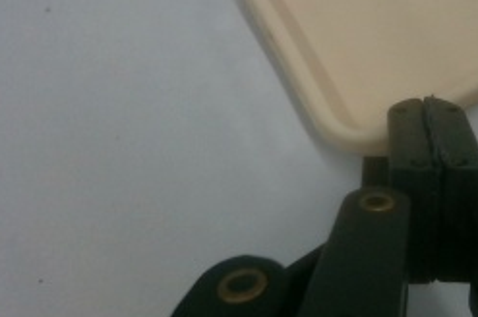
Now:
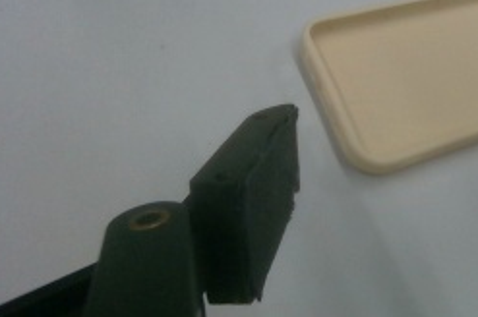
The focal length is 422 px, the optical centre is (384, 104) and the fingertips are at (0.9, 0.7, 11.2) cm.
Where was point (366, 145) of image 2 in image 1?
[347, 112]
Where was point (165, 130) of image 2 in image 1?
[56, 130]
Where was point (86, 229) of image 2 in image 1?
out of view
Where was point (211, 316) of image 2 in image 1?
out of view
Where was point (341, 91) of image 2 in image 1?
[305, 36]
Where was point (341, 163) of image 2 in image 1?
[314, 141]
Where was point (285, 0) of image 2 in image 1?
out of view
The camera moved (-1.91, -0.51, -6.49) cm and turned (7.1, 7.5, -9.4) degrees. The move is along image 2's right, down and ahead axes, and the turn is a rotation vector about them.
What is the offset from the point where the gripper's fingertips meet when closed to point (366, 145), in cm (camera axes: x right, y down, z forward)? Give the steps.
Match in image 1: (347, 112)
Lens distortion: small
Without the rotation = (347, 112) rotated by (-7.1, -7.5, 9.4) degrees = (285, 154)
Shift in x = 285 − 366 = -81 px
Pixels from centre = 285 − 384 = -99 px
Depth = (focal length × move right − pixels from centre × move ahead) / shift = (422 × (-1.91) − (-99) × (-6.49)) / (-81) = (-806.02 − 642.51) / (-81) = -1448.53 / (-81) = 17.9 cm
Right of the camera = (x − centre x) × depth / focal length = (366 − 384) × 17.9 / 422 = -0.8 cm
Down from the camera = (y − centre y) × depth / focal length = (145 − 104) × 17.9 / 422 = 1.7 cm
From the fingertips = (right, down, depth) − fingertips = (-0.8, 1.7, 17.9) − (0.9, 0.7, 11.2) = (-1.7, 1.0, 6.7) cm
Between the fingers? no
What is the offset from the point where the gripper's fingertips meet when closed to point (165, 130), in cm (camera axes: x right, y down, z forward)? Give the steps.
Match in image 1: (56, 130)
Lens distortion: small
Without the rotation = (56, 130) rotated by (-7.1, -7.5, 9.4) degrees = (-51, 123)
Shift in x = -51 − 165 = -216 px
Pixels from centre = -51 − 384 = -435 px
Depth = (focal length × move right − pixels from centre × move ahead) / shift = (422 × (-1.91) − (-435) × (-6.49)) / (-216) = (-806.02 − 2823.15) / (-216) = -3629.17 / (-216) = 16.8 cm
Right of the camera = (x − centre x) × depth / focal length = (165 − 384) × 16.8 / 422 = -8.7 cm
Down from the camera = (y − centre y) × depth / focal length = (130 − 104) × 16.8 / 422 = 1.0 cm
From the fingertips = (right, down, depth) − fingertips = (-8.7, 1.0, 16.8) − (0.9, 0.7, 11.2) = (-9.6, 0.3, 5.6) cm
Between the fingers? no
